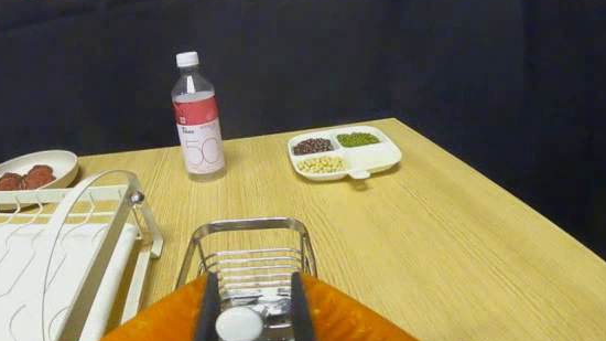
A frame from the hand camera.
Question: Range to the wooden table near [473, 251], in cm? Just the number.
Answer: 31.1

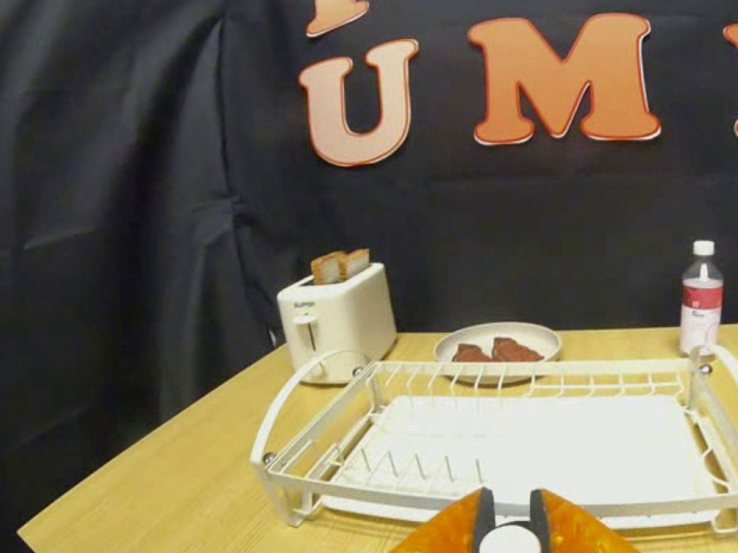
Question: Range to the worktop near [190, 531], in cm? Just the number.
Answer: 35.3

